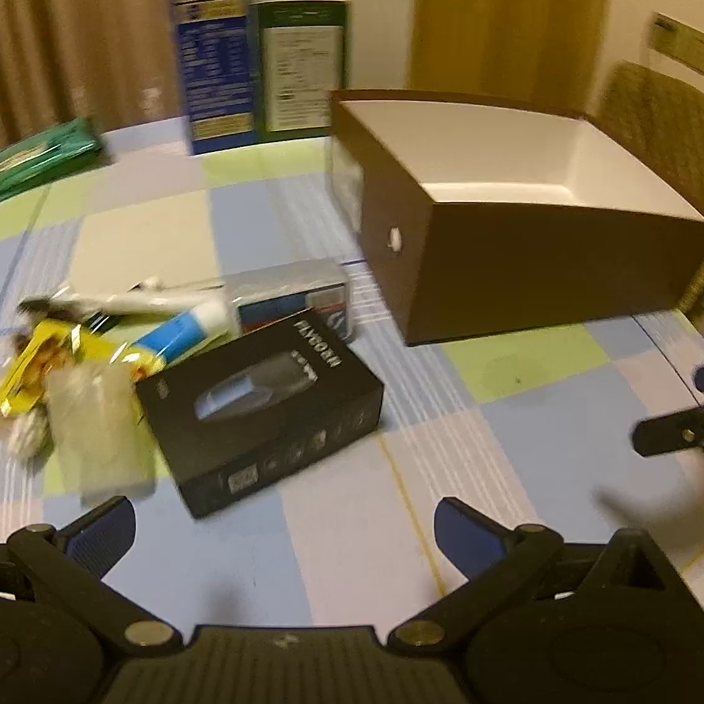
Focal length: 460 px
I need the width of the black product box seen at 239,416.
A: 3.3 inches B: 6.9 inches C: 14.1 inches

A

The length of the black product box seen at 239,416 is what?
A: 4.8 inches B: 9.3 inches

A

Next: the green packet seen at 70,147 or the black product box seen at 239,416, which is closer to the camera?
A: the green packet B: the black product box

B

